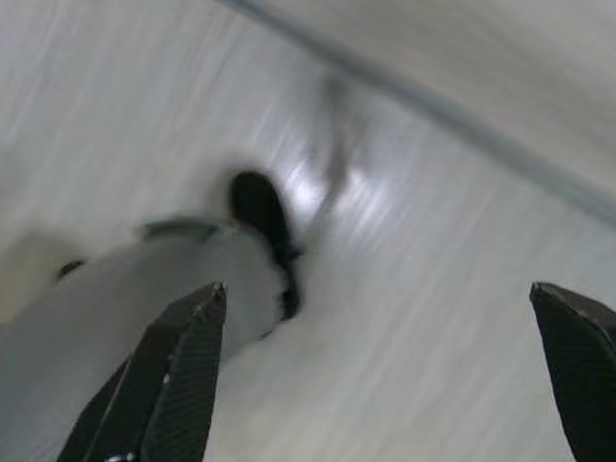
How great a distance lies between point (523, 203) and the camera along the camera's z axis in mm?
599

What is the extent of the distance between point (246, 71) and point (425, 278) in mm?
335

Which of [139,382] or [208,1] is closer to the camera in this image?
[139,382]

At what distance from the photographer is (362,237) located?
639 mm

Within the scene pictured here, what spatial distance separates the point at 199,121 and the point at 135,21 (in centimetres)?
13.5

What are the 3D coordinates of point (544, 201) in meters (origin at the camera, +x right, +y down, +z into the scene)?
(0.277, -0.034, 0.588)

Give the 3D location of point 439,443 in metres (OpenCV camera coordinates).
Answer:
(0.176, 0.283, 0.675)

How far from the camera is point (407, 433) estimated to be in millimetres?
683

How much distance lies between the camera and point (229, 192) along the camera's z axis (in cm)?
62.8

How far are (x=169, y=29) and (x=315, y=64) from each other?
174 mm

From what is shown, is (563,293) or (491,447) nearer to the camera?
(563,293)

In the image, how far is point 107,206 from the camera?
2.089ft

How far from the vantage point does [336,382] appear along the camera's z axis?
0.688 meters

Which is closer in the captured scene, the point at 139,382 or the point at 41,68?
the point at 139,382

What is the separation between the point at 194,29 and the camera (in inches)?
23.94

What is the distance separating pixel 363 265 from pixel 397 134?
0.549ft

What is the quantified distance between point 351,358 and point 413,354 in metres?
0.080

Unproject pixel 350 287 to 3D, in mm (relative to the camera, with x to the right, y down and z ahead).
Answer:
(56, 72, 657)

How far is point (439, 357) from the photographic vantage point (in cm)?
65.8

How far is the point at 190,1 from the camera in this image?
0.601 metres

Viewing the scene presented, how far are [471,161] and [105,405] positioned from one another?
0.587m
